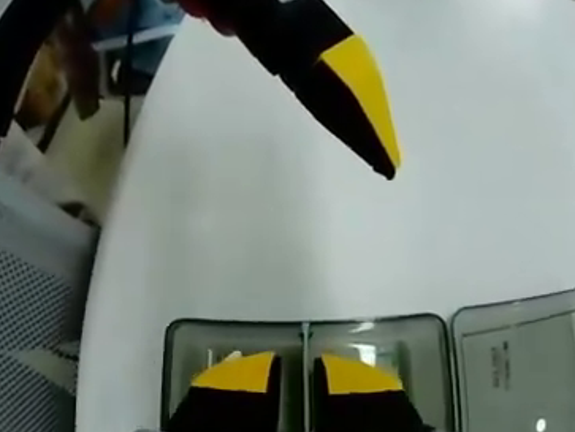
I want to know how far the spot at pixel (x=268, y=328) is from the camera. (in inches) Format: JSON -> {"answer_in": 5.2}
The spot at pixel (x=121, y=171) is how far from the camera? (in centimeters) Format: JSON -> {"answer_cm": 23.3}
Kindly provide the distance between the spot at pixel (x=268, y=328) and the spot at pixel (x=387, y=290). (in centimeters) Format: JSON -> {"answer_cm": 7.8}
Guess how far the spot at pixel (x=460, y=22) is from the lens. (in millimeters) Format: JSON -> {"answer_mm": 324}
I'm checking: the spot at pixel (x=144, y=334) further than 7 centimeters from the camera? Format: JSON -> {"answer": true}
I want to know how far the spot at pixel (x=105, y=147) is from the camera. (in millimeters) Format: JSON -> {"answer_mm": 1297}
